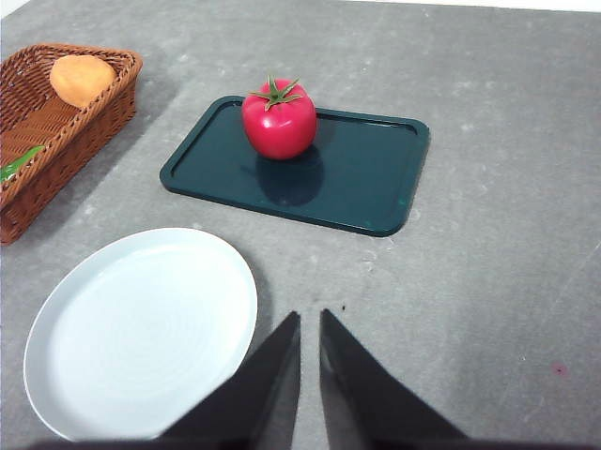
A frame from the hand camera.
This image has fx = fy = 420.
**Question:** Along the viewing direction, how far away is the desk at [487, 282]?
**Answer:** 34.6 centimetres

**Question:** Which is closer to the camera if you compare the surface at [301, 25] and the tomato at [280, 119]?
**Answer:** the tomato at [280, 119]

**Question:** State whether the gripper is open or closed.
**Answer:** Nearly closed, with a small gap

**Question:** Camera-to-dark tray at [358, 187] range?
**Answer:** 42.0 centimetres

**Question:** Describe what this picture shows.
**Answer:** A dark gripper is above a grey surface with a white plate, a dark tray holding a red tomato, and a brown woven basket containing an orange-tan item and a green item.

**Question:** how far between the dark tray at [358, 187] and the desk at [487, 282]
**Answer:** 14.8 centimetres

